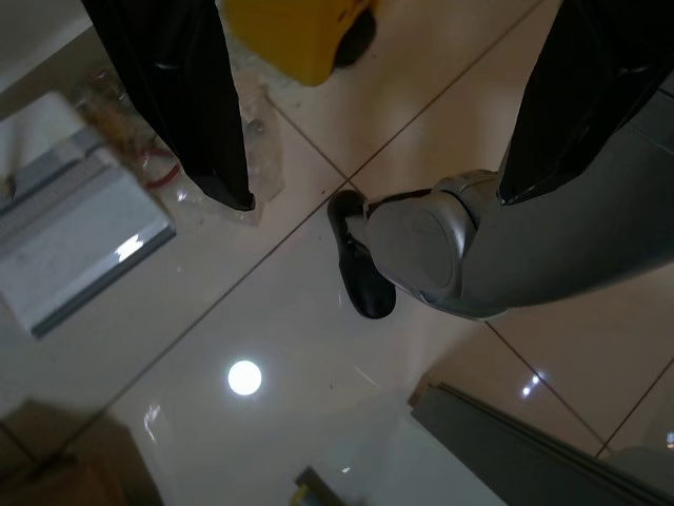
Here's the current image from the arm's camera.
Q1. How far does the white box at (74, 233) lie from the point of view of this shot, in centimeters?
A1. 51.0

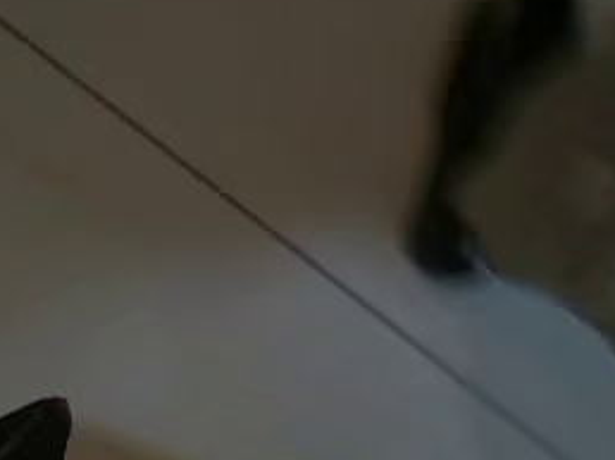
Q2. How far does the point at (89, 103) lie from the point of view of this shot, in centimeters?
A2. 58.5

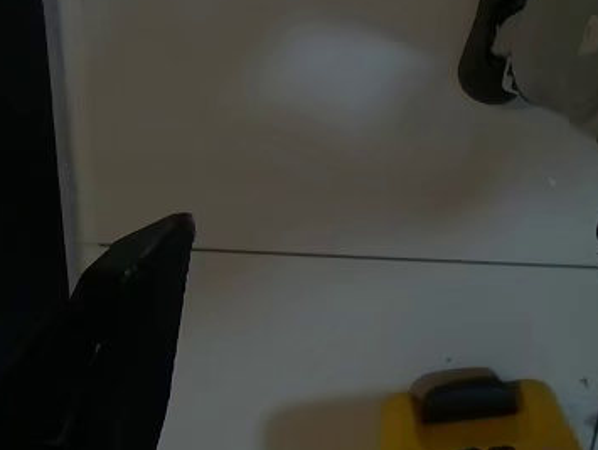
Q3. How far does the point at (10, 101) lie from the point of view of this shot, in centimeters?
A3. 60.4

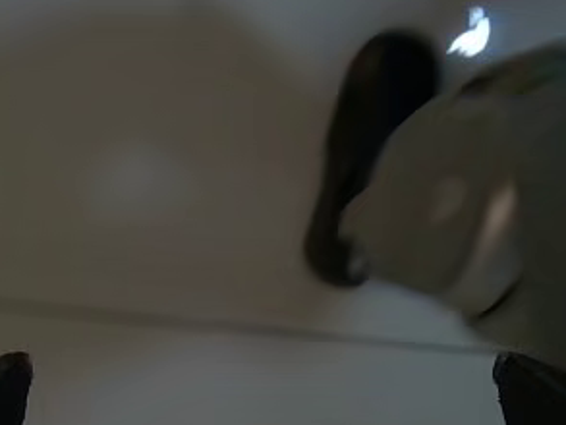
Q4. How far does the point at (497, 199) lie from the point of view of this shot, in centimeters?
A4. 24.4

